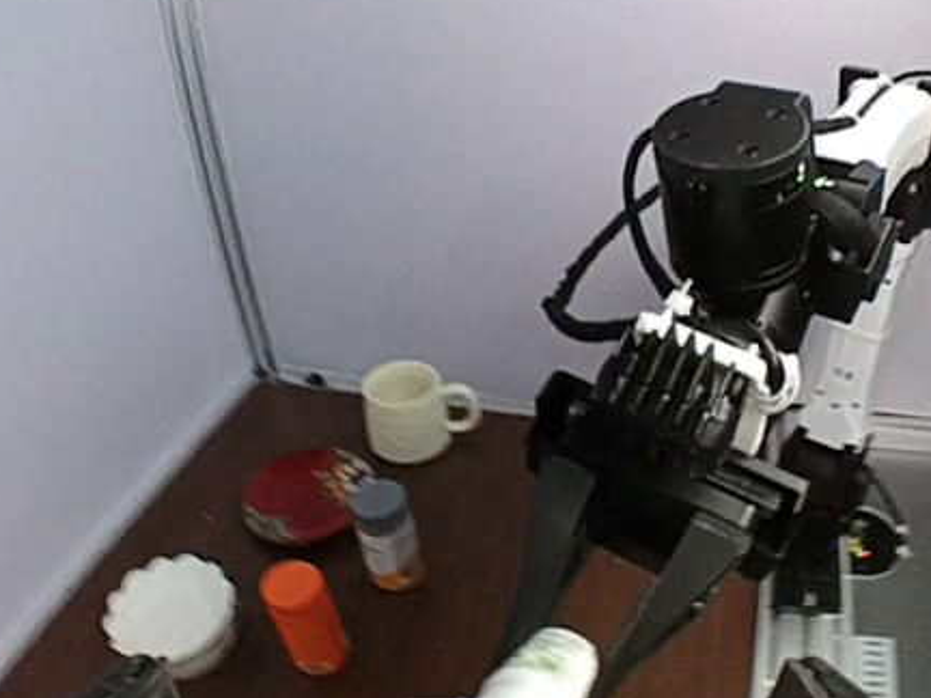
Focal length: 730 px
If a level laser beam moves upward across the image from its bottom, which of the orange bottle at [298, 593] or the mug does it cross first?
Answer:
The orange bottle
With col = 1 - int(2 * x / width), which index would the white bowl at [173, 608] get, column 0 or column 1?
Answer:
Column 1
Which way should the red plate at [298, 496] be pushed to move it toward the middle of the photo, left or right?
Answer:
Right
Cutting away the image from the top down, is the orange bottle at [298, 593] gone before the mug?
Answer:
No
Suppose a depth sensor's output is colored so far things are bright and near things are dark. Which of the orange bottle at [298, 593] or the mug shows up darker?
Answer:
The orange bottle
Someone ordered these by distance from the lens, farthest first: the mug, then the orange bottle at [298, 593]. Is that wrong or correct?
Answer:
Correct
